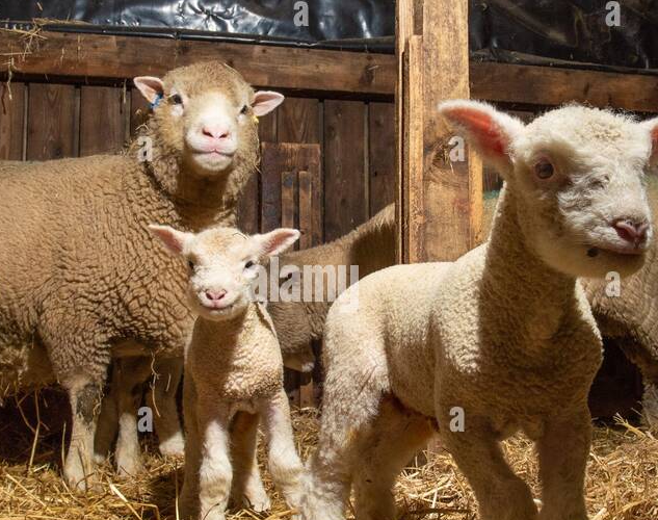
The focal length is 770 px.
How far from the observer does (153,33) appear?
5387 millimetres

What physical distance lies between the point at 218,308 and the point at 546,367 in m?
1.28

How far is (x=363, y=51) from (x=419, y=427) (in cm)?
360

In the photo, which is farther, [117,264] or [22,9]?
[22,9]

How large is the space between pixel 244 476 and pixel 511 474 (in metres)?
1.58

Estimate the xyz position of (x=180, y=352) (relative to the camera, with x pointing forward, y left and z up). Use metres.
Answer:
(4.15, 0.81, -0.51)

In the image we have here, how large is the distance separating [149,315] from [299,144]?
6.47ft

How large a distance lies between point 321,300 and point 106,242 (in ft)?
5.18

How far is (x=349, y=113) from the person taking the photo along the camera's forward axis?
18.4ft

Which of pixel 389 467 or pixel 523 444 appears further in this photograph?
pixel 523 444

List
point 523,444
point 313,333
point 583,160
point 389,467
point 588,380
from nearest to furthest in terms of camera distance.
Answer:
point 583,160, point 588,380, point 389,467, point 523,444, point 313,333

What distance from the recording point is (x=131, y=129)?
5240mm

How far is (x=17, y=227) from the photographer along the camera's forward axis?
4.30 meters

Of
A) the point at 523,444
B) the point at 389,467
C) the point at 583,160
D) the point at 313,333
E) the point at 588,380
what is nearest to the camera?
the point at 583,160

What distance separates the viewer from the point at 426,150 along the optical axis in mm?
3635

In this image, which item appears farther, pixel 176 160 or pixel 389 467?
pixel 176 160

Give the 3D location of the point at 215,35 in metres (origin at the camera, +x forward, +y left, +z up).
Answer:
(5.46, 0.79, 1.53)

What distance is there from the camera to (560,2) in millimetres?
6074

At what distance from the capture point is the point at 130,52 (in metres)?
5.27

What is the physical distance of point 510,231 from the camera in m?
2.00

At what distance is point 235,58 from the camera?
5422mm

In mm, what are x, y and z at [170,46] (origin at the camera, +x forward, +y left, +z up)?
(5347, 1077, 1432)

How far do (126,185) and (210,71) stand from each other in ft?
2.58
